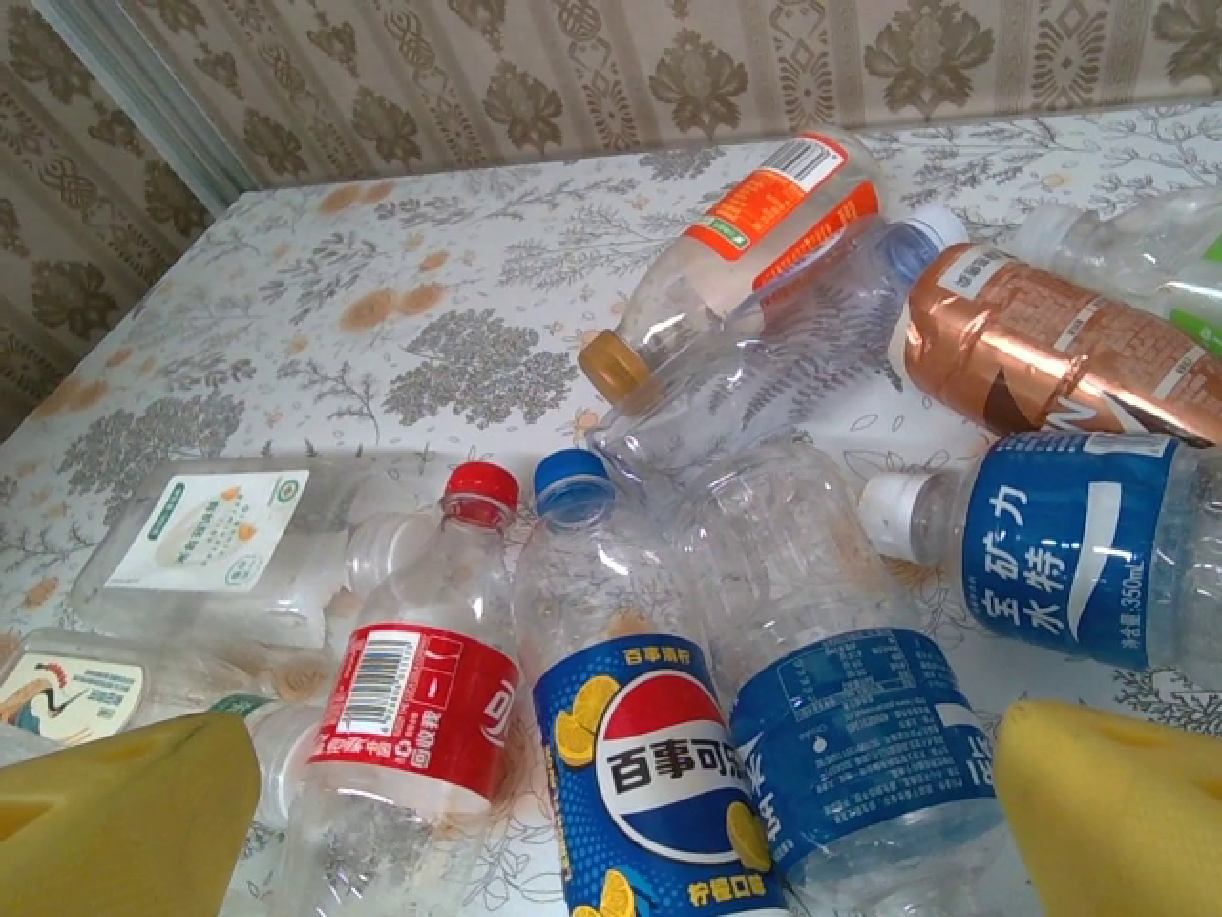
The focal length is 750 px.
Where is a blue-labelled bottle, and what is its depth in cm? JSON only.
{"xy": [659, 835], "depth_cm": 18.4}
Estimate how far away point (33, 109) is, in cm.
60.0
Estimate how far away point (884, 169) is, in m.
0.409
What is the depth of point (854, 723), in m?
0.180
